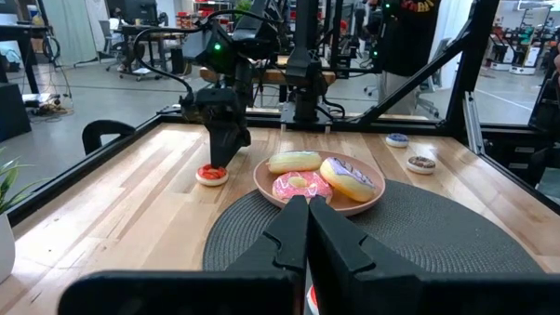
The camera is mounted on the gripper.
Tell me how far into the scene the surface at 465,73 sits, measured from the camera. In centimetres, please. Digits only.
67.6
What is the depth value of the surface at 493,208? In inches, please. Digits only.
16.8
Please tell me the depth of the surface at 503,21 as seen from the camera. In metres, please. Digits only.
3.821
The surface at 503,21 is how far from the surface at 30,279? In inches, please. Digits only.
199.6
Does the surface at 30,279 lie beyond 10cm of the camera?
Yes.
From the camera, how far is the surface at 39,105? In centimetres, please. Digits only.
333.0
